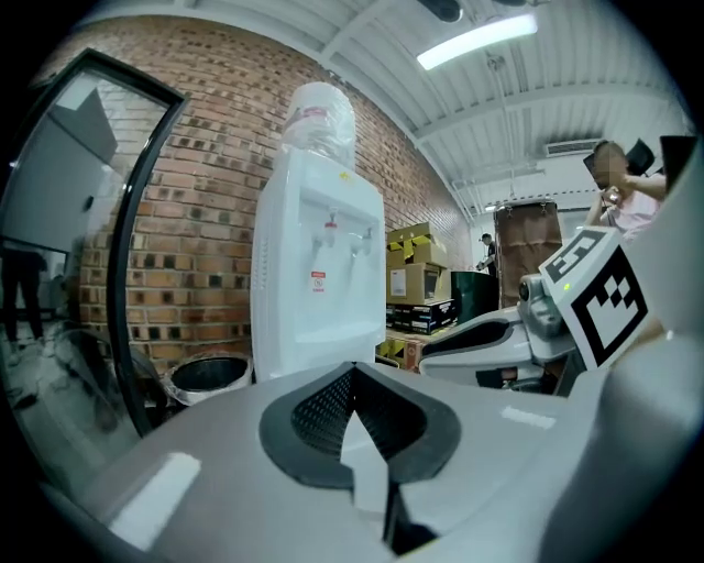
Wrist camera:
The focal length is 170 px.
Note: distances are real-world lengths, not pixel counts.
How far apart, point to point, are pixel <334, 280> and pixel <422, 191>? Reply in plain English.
Estimated: 205.2 centimetres.
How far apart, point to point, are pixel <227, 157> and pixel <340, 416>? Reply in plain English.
Estimated: 88.3 centimetres.
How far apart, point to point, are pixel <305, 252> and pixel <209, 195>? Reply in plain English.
Estimated: 53.3 centimetres.
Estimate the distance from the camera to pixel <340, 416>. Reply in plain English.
8.1 centimetres from the camera.
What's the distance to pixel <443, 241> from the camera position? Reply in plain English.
Approximately 106.0 centimetres.
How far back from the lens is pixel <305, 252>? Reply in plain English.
32.4 centimetres or so.
